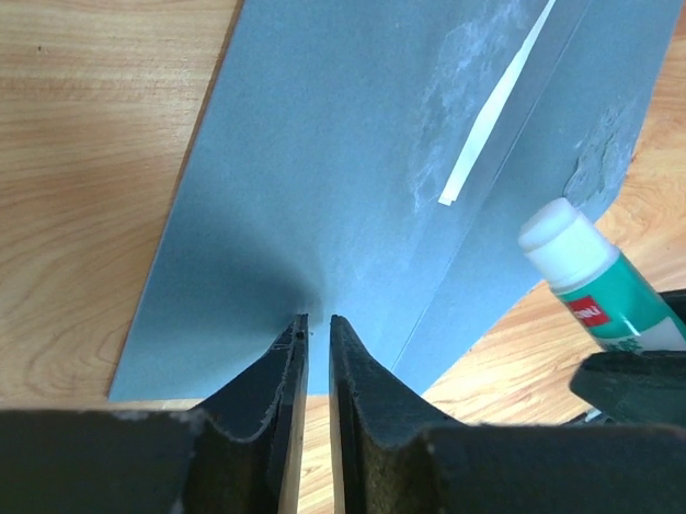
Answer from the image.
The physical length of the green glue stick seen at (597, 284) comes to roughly 4.4 centimeters.
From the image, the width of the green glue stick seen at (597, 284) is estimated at 1.8 centimeters.
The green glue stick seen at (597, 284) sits 11.4 centimeters from the camera.
